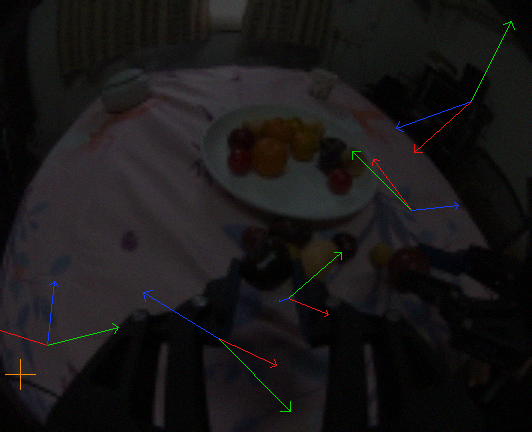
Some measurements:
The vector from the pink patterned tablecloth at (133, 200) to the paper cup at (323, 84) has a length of 483 millimeters.
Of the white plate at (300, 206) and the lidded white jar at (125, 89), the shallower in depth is the white plate.
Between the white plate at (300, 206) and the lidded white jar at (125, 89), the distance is 473 millimeters.
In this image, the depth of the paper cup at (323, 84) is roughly 427 millimeters.
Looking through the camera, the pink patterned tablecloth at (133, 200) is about 220 millimeters away.
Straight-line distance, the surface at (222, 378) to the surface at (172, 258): 125 millimeters.
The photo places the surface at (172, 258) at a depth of 186 millimeters.
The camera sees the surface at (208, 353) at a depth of 137 millimeters.
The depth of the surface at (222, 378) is 126 millimeters.
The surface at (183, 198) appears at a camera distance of 234 millimeters.
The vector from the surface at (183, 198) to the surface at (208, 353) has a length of 175 millimeters.
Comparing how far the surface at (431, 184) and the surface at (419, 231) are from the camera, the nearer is the surface at (419, 231).
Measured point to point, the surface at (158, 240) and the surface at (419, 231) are 352 millimeters apart.
